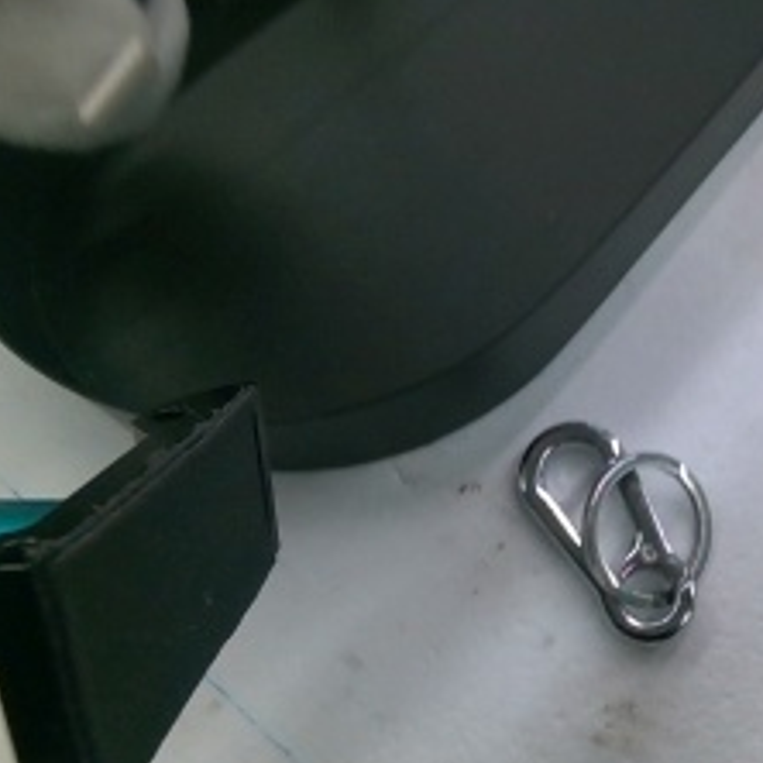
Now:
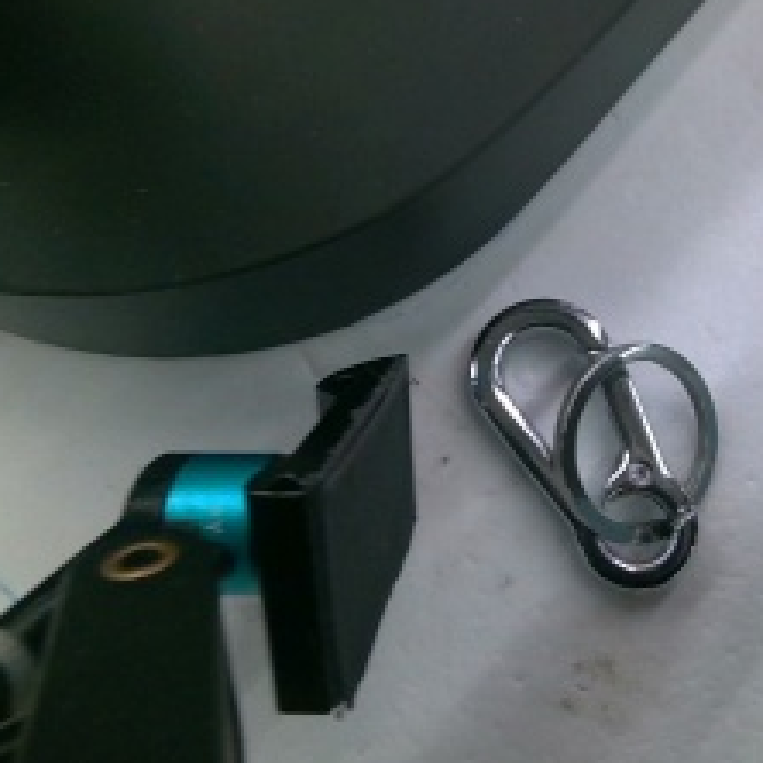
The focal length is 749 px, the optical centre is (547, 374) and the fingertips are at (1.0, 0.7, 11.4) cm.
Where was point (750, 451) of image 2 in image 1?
[739, 536]
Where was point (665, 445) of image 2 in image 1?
[669, 532]
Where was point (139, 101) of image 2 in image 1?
[278, 282]
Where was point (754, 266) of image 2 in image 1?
[737, 392]
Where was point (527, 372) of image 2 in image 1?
[563, 477]
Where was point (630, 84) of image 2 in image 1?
[638, 258]
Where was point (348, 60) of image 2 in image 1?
[429, 248]
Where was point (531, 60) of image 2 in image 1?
[563, 242]
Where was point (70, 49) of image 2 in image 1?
[230, 246]
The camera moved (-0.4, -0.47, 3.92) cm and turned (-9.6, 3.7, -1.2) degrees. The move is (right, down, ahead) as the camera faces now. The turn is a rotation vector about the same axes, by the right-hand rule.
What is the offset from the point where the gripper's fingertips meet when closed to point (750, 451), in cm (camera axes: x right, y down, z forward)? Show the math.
Same point in image 1: (739, 536)
Lens distortion: small
With the camera's turn undone = (739, 536) rotated by (9.6, -3.7, 1.2) degrees = (683, 410)
Parallax in x = 683 - 750 = -67 px
Pixels from centre = 683 - 547 = 136 px
Depth = (focal length * move right - pixels from centre * move ahead) / parallax = (749 * (-0.4) - 136 * 3.92) / (-67) = (-299.6 - 533.12) / (-67) = -832.72 / (-67) = 12.4 cm
Right of the camera = (x - centre x) * depth / focal length = (750 - 547) * 12.4 / 749 = 3.4 cm
Down from the camera = (y - centre y) * depth / focal length = (451 - 374) * 12.4 / 749 = 1.3 cm
Offset = (right, down, depth) - fingertips = (3.4, 1.3, 12.4) - (1.0, 0.7, 11.4) = (2.4, 0.6, 1.0) cm
Between the fingers? maybe
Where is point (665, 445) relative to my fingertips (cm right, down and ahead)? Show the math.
Same point in image 1: (669, 532)
Lens distortion: small
With the camera's turn undone = (669, 532) rotated by (9.6, -3.7, 1.2) degrees = (616, 405)
Parallax in x = 616 - 665 = -49 px
Pixels from centre = 616 - 547 = 69 px
Depth = (focal length * move right - pixels from centre * move ahead) / parallax = (749 * (-0.4) - 69 * 3.92) / (-49) = (-299.6 - 270.48) / (-49) = -570.08 / (-49) = 11.6 cm
Right of the camera = (x - centre x) * depth / focal length = (665 - 547) * 11.6 / 749 = 1.8 cm
Down from the camera = (y - centre y) * depth / focal length = (445 - 374) * 11.6 / 749 = 1.1 cm
Offset = (right, down, depth) - fingertips = (1.8, 1.1, 11.6) - (1.0, 0.7, 11.4) = (0.8, 0.4, 0.2) cm
Between the fingers? yes
